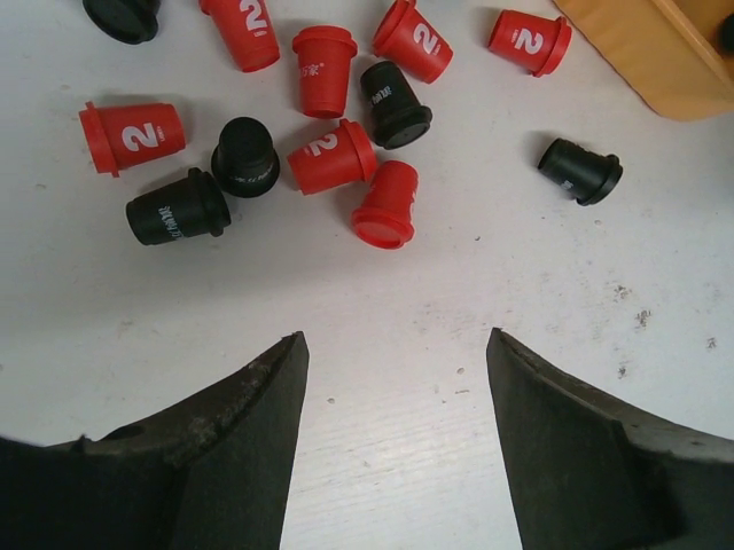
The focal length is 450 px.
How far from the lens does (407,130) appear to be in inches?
9.86

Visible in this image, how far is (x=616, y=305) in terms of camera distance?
315 millimetres

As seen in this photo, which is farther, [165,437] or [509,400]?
[509,400]

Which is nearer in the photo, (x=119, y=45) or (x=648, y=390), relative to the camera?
(x=119, y=45)

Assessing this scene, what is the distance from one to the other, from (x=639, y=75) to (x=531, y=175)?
0.340 ft

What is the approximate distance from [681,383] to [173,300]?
353mm

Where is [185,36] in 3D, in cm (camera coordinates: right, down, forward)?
(-10.2, -13.5, 24.9)

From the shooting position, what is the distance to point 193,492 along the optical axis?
65 mm

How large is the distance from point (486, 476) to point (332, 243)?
6.99 inches

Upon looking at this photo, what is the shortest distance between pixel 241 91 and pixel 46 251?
0.134 meters

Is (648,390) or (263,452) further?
(648,390)

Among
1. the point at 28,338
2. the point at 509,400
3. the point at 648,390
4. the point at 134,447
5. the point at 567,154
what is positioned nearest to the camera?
the point at 134,447

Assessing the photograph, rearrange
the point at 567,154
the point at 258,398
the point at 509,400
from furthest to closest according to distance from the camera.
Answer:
1. the point at 567,154
2. the point at 509,400
3. the point at 258,398

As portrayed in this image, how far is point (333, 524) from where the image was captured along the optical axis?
0.260 metres

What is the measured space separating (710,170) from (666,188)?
0.150ft

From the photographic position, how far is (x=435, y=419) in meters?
0.278

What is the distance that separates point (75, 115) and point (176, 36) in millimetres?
69

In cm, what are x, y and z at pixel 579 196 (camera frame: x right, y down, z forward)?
(13.8, -5.2, 29.1)

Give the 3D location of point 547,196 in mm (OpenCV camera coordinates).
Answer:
(122, -55, 304)

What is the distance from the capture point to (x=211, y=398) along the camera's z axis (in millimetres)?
93

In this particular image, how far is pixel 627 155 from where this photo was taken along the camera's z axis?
32.2 cm

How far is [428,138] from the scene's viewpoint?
0.929ft

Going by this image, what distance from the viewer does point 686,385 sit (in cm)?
32.8
